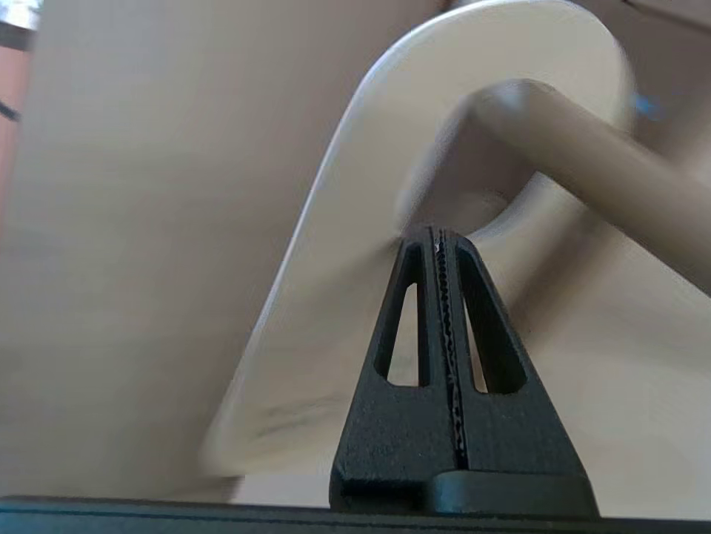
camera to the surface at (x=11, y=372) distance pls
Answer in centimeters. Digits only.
63.7
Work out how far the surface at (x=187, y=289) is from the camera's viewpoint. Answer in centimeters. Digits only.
68.9
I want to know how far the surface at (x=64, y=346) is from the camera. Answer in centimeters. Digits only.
65.6
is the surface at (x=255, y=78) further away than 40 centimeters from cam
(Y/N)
Y
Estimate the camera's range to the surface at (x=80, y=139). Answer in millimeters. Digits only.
507
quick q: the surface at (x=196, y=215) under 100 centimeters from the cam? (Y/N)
Y
